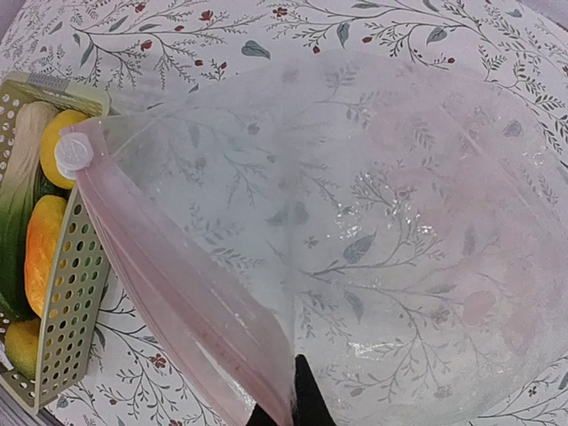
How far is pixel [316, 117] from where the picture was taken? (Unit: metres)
Approx. 0.244 metres.

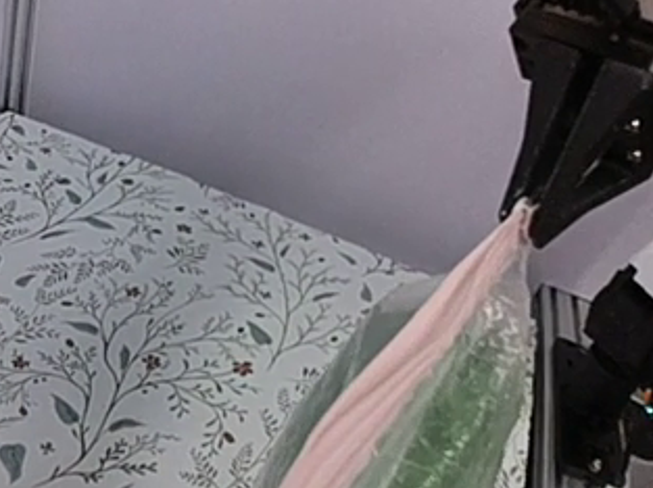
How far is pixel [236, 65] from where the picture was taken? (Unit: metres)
Approx. 0.804 metres.

